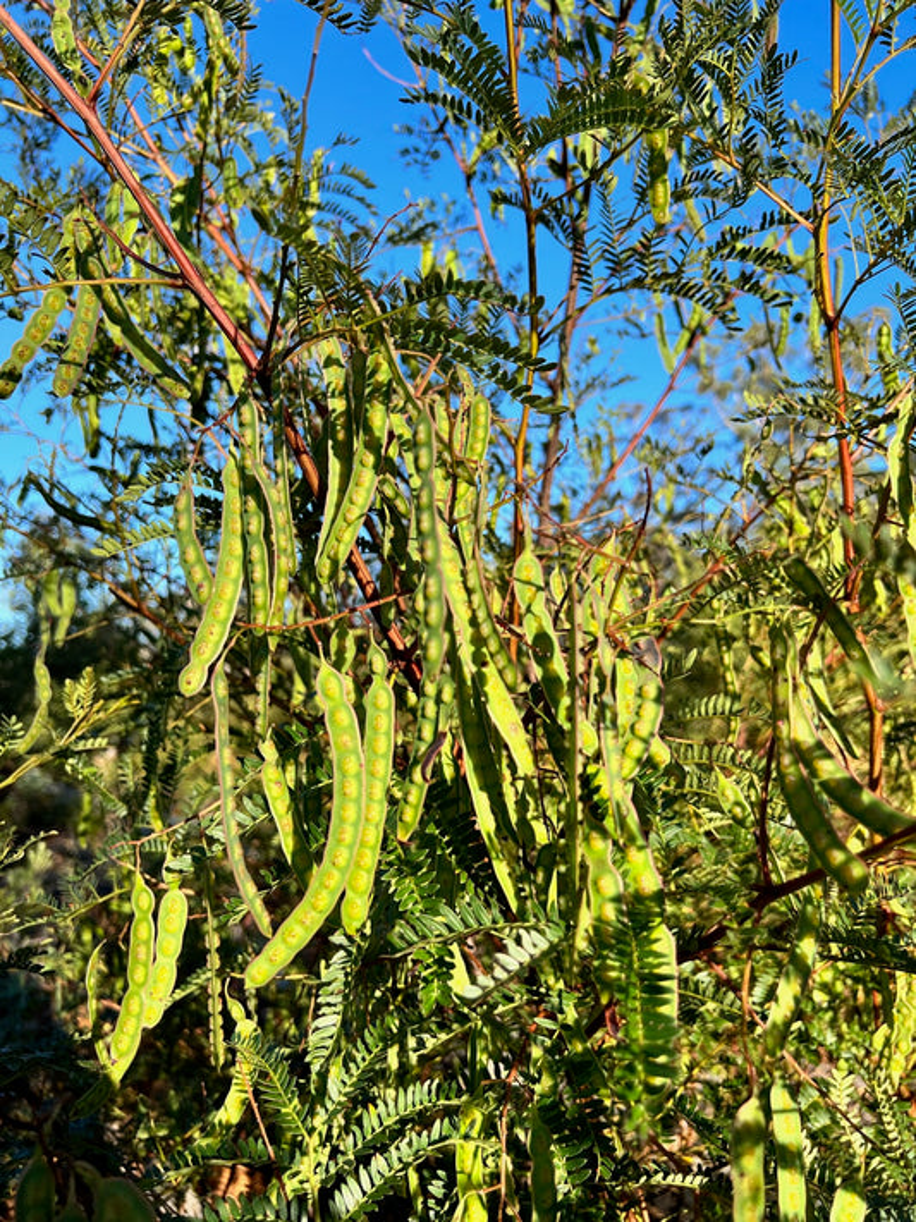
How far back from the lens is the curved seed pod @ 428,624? The curved seed pod @ 428,624 is at a depth of 537 mm.
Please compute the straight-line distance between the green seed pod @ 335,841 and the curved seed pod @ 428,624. The green seed pod @ 335,841 and the curved seed pod @ 428,624 are 84 mm apart.
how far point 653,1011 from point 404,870 The actual distance between point 653,1011 and point 404,870 is close to 158 mm.
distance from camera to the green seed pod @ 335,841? Along the camera's viewing axis, the green seed pod @ 335,841 is 528 mm out.
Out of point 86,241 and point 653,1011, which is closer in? Measured from the camera, the closer of point 86,241 and point 653,1011 is point 653,1011.
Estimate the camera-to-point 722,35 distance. Point 722,35 appears at a camera distance of 672 mm.
